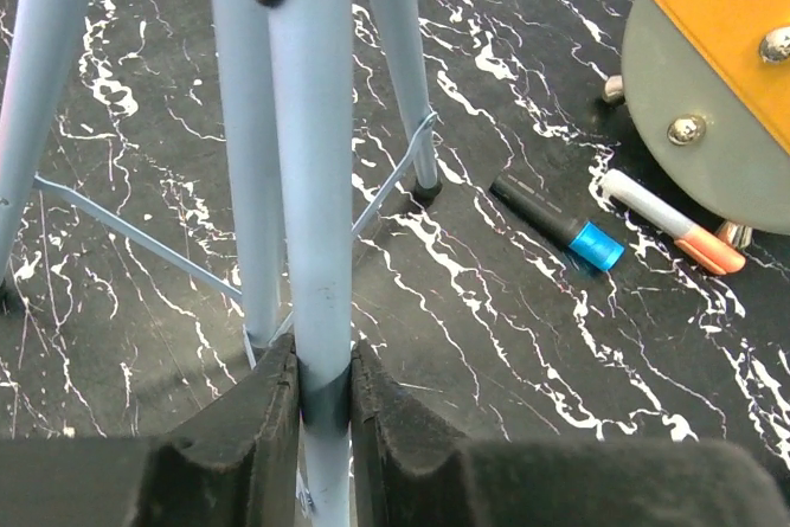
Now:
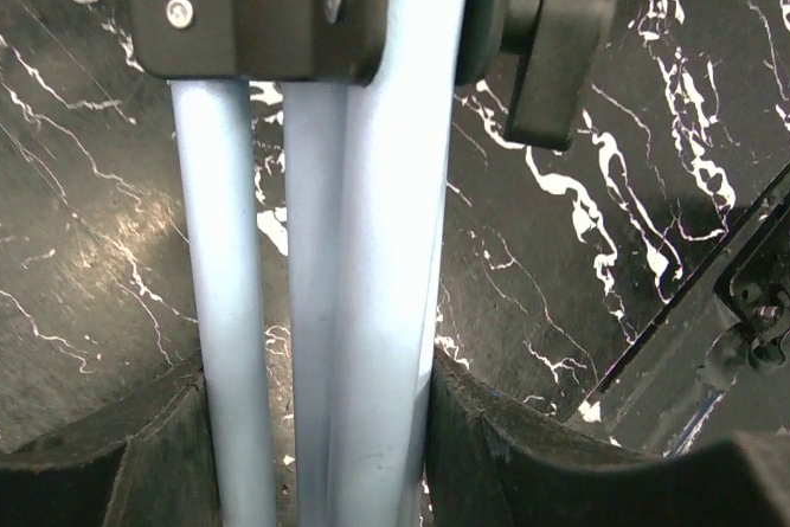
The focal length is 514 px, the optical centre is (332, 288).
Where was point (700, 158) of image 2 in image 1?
[787, 441]
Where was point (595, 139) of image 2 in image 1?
[665, 420]
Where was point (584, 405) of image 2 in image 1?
out of view
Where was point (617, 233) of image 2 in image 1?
hidden
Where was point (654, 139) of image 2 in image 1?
[730, 421]
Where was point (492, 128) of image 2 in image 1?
[564, 410]
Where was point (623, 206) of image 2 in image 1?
hidden
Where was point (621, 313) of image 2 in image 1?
out of view
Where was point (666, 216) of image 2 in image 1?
hidden
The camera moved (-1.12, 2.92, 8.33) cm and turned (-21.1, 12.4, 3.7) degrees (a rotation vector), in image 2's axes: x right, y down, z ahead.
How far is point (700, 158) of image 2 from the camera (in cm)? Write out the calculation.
Same point in image 1: (787, 441)
Lens distortion: small
Without the rotation = (787, 441) rotated by (21.1, -12.4, -3.7) degrees = (611, 218)
Disparity in x = 611 - 700 = -89 px
Pixels from centre = 611 - 332 = 279 px
Depth = (focal length · move right - pixels from centre · move ahead) / disparity = (514 · (-1.12) - 279 · 8.33) / (-89) = (-575.68 - 2324.07) / (-89) = -2899.75 / (-89) = 32.6 cm
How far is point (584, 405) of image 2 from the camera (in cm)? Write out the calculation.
Same point in image 1: out of view, so can't triangulate
Depth ≈ 28.9 cm
